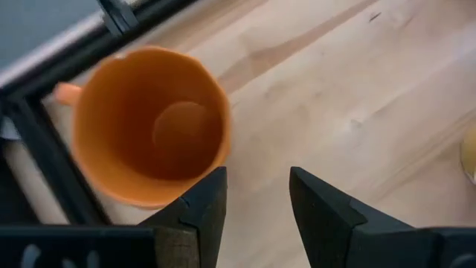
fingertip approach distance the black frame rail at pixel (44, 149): 10.2 centimetres
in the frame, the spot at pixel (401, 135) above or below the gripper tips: above
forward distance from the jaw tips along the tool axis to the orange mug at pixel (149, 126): 10.5 centimetres
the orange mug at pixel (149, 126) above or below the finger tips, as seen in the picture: above
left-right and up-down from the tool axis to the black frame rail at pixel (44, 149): 18.7 centimetres left / 3.0 centimetres down
